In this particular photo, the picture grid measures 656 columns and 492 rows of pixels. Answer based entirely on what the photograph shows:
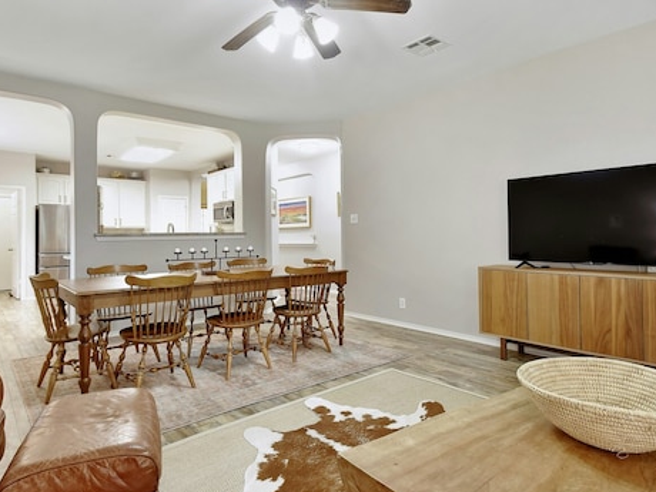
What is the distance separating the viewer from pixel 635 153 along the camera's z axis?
3.18 m

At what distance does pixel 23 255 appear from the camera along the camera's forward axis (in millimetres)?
7098

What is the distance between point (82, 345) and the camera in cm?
264

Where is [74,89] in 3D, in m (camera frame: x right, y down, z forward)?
(-2.54, -1.58, 4.03)

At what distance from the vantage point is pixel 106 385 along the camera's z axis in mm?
3055

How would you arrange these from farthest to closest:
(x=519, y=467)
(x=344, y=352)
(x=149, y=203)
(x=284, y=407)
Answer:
1. (x=149, y=203)
2. (x=344, y=352)
3. (x=284, y=407)
4. (x=519, y=467)

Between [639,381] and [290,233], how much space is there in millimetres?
7298

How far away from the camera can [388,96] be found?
15.0 feet

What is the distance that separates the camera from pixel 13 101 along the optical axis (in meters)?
4.50

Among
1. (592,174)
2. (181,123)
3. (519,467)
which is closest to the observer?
(519,467)

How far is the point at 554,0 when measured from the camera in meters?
2.70

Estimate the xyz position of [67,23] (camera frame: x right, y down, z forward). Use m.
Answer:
(-1.82, -1.56, 2.79)

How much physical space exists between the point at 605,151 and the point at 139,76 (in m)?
4.05

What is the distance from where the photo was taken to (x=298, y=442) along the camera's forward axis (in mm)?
2170

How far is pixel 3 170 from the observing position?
7.00 m

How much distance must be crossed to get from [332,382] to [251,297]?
970 millimetres

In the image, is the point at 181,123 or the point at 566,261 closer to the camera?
the point at 566,261

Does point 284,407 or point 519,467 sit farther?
point 284,407

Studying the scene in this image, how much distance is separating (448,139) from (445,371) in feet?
7.66

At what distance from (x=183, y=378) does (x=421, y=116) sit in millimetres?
3522

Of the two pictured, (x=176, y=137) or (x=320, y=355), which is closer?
(x=320, y=355)

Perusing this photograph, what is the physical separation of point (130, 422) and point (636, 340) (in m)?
3.02

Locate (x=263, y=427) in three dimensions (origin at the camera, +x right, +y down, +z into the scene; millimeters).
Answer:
(-364, 997, 2362)
